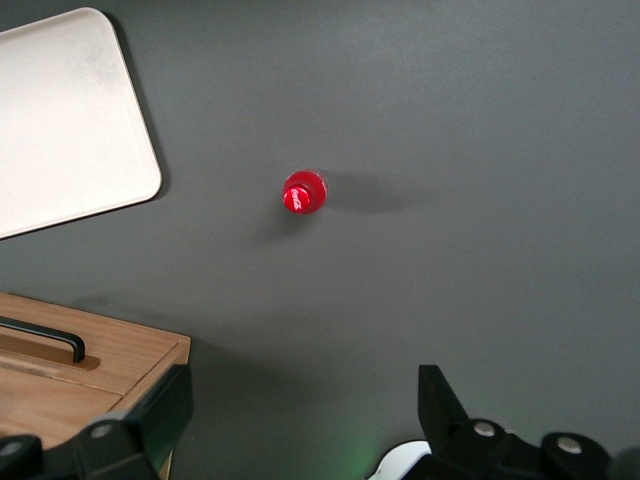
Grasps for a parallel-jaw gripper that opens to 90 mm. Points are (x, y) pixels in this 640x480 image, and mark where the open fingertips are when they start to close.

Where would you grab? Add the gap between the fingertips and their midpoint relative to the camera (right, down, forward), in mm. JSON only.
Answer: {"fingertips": [[287, 173], [321, 215]], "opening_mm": 64, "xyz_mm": [-24, -55, 459]}

